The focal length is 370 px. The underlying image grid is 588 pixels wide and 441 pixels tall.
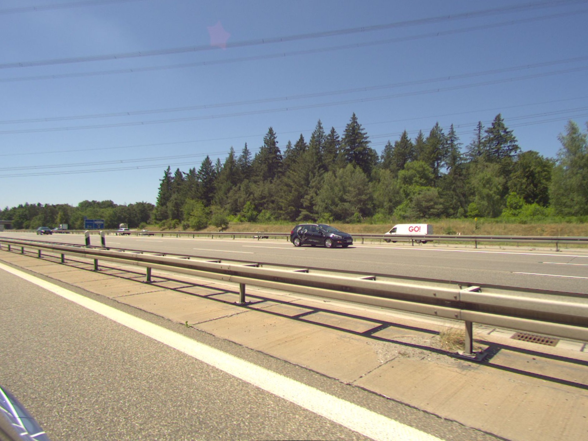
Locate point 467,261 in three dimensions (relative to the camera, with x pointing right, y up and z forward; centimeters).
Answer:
(649, -149, 1360)

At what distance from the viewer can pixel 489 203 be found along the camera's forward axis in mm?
63842

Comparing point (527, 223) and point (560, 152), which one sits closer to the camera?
point (527, 223)

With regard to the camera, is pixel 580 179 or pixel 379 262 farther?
pixel 580 179

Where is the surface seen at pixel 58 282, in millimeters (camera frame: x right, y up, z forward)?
(-6262, -1607, 9885)

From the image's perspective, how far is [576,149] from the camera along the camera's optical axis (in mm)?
53555

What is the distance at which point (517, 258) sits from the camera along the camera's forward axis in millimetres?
14391

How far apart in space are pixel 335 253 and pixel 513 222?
46.3m

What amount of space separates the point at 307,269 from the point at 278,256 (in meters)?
5.38

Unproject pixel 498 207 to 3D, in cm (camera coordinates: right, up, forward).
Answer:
(3627, 226, 6428)

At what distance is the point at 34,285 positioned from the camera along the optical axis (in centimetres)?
947

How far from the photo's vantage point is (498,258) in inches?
571

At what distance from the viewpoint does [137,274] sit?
1125 centimetres

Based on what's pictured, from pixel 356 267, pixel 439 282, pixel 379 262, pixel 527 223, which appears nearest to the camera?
pixel 439 282

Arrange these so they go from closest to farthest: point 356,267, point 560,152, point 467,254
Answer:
point 356,267 → point 467,254 → point 560,152

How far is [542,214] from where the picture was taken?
63217mm

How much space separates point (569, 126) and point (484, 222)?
18.3 m

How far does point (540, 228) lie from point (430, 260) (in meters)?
43.9

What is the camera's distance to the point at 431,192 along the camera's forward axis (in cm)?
7077

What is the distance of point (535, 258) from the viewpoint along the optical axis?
14.4m

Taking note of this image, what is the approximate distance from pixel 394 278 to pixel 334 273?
6.21 ft

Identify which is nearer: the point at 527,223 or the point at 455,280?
the point at 455,280

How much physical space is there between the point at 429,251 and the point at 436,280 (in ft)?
32.1
